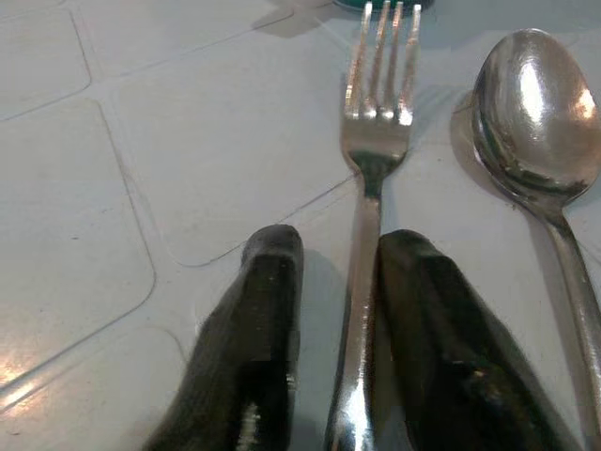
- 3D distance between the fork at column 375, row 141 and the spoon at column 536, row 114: 5 centimeters
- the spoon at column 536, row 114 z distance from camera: 12 centimeters
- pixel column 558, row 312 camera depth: 9 centimeters
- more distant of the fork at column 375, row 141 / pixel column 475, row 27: Pixel column 475, row 27
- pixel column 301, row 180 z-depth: 12 centimeters
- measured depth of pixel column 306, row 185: 12 centimeters
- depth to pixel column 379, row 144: 13 centimeters
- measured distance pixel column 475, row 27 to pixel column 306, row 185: 13 centimeters
